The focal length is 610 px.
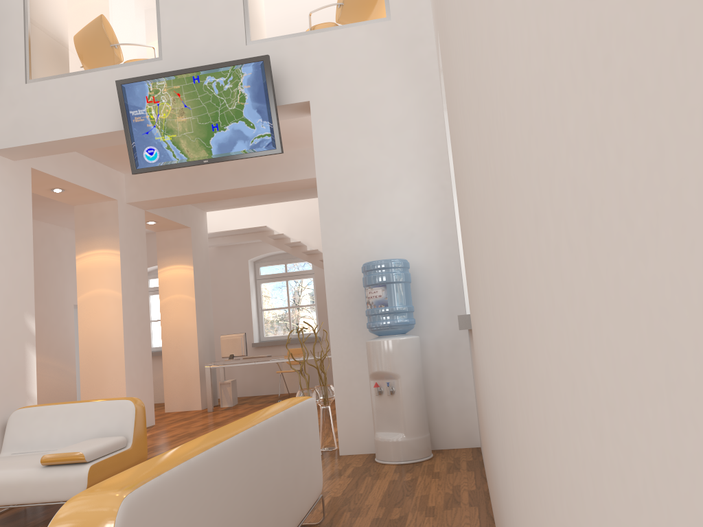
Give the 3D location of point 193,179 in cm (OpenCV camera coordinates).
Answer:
(-209, -111, 804)

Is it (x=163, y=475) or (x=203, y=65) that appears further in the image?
(x=203, y=65)

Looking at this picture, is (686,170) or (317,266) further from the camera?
(317,266)

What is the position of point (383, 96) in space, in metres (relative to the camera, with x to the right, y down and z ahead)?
(0.27, -1.42, 5.16)

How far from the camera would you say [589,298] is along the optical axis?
321 mm

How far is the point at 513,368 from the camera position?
0.86 m

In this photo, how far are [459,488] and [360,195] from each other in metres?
2.49

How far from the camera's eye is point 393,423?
175 inches

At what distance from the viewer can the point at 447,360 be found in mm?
4836

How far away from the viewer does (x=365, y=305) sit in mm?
4995

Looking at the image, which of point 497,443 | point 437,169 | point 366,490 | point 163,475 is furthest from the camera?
point 437,169

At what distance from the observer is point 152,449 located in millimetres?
6092

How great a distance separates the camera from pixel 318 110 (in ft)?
17.2

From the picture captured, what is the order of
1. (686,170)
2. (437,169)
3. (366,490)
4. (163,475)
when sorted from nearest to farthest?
(686,170) < (163,475) < (366,490) < (437,169)

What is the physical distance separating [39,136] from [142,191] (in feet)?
8.11

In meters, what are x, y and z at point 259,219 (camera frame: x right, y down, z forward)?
(-1.81, -0.86, 12.00)

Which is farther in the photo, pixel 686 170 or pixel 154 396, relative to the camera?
pixel 154 396

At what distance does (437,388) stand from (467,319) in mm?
1721

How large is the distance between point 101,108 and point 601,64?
19.8 feet

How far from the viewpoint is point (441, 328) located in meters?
4.87

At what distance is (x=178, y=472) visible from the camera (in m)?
1.50

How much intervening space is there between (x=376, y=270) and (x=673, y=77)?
441 centimetres

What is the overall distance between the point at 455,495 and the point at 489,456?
1025 millimetres
